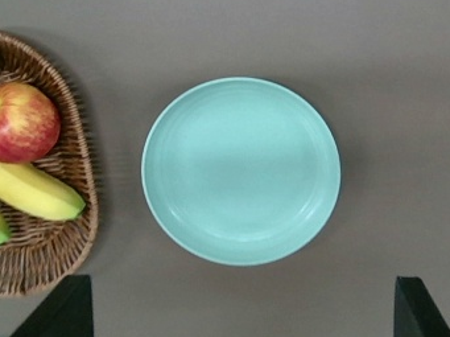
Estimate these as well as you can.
Q1. From the camera's view, if the gripper moved a little leftward, would the space between it and the red apple get smaller or larger? Return JSON.
A1. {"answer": "smaller"}

Q2. Would a small rightward step of the gripper, as seen by the wrist camera, shrink its side-to-side gap to the red apple? Return JSON.
A2. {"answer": "no"}

